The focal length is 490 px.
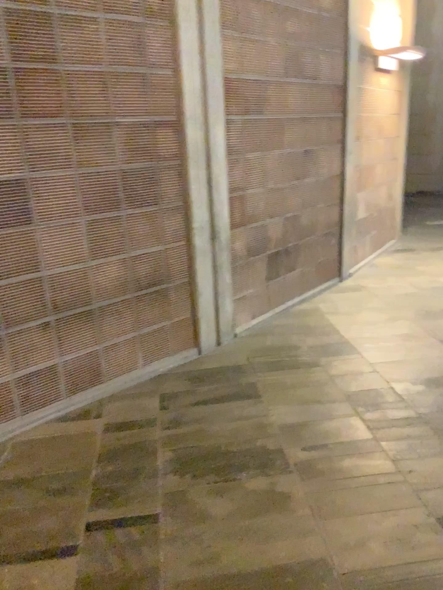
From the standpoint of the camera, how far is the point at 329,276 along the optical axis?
4.73 meters

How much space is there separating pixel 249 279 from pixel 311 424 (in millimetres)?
1393

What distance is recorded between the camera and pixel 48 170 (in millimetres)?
2482

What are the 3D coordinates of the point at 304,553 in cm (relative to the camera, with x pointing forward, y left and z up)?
(178, -30, -96)

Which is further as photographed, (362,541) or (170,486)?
(170,486)

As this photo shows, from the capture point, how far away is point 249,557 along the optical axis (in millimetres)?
1775

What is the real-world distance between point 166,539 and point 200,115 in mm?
2337

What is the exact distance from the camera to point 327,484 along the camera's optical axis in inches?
83.3

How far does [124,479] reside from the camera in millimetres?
2215

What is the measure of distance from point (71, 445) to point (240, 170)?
6.73ft

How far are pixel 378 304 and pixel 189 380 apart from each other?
6.40 ft

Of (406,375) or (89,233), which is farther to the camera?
(406,375)

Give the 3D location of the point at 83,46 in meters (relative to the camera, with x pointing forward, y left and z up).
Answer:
(2.46, 0.69, 1.22)

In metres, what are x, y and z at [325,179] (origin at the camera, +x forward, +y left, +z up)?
(4.32, -0.92, 0.96)

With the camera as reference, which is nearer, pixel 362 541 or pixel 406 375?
pixel 362 541

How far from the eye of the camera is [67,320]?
107 inches

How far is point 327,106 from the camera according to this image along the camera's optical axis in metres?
4.14

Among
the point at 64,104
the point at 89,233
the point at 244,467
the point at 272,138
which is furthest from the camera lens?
the point at 272,138

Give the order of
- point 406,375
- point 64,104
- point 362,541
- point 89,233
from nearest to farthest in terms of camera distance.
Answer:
point 362,541 < point 64,104 < point 89,233 < point 406,375

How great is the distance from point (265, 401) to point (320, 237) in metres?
2.07

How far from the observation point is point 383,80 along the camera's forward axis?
16.4 ft

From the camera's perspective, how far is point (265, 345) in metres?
3.52

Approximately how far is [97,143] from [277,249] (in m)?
1.75
